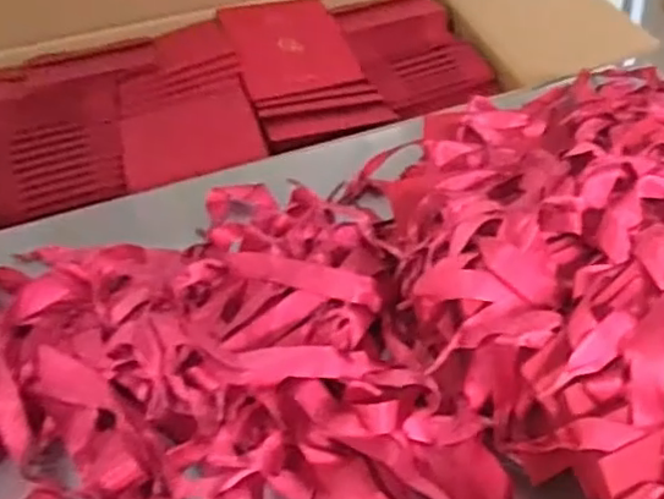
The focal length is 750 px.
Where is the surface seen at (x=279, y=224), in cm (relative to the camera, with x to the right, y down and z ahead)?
(-3.6, -2.0, 63.4)

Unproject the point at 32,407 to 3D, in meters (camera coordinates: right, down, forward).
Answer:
(-0.185, 0.104, 0.545)

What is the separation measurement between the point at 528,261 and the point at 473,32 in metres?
0.56

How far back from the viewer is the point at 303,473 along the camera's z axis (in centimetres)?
49.2

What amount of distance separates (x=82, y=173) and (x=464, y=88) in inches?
16.96

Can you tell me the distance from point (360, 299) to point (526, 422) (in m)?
0.16

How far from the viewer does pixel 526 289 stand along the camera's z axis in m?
0.46

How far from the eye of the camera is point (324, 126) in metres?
0.89

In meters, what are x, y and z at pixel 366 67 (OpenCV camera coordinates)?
(0.050, -0.226, 0.954)

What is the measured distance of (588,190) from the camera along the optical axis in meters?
0.51

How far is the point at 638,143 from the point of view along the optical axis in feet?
1.91

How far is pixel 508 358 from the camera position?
42.9 centimetres

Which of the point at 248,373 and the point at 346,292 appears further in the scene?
the point at 346,292

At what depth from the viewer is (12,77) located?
989 millimetres

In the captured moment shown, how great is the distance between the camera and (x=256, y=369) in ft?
1.67

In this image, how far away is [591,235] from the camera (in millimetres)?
478

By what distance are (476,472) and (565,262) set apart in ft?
0.49

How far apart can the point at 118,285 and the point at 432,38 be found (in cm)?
55.3

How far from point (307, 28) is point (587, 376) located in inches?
28.64
